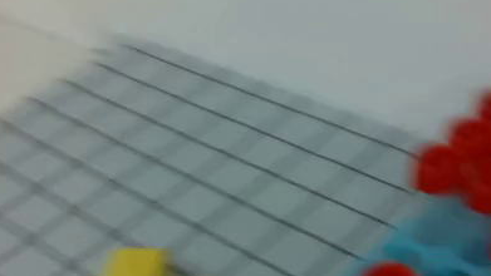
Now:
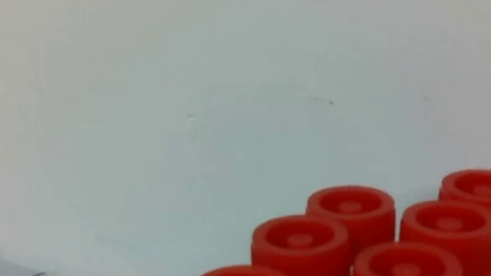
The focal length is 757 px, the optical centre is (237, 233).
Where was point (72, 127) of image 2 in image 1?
[350, 9]
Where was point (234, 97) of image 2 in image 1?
[464, 0]
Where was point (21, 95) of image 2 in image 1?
out of view
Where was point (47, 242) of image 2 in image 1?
[321, 79]
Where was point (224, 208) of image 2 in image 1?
[448, 66]
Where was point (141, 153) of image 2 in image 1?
[396, 29]
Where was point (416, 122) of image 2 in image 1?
out of view
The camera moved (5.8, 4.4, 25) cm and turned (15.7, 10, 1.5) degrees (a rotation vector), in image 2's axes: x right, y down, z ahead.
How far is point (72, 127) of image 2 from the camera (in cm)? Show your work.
Same point in image 1: (350, 9)
Lens distortion: small
Without the rotation = (350, 9) rotated by (-15.7, -10, -1.5) degrees = (211, 223)
Disparity in x = 211 - 72 = 139 px
Pixels from centre = 211 - 237 = -26 px
Depth = (focal length * move right - pixels from centre * move ahead) / disparity = (757 * 5.8 - (-26) * 25) / 139 = (4390.6 - (-650)) / 139 = 5040.6 / 139 = 36.3 cm
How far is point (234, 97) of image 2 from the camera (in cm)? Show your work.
Same point in image 1: (464, 0)
Lens distortion: small
Without the rotation = (464, 0) rotated by (-15.7, -10, -1.5) degrees = (315, 215)
Disparity in y = 215 - 97 = 118 px
Pixels from centre = 215 - 233 = -18 px
Depth = (focal length * move down - pixels from centre * move ahead) / disparity = (757 * 4.4 - (-18) * 25) / 118 = (3330.8 - (-450)) / 118 = 3780.8 / 118 = 32.0 cm
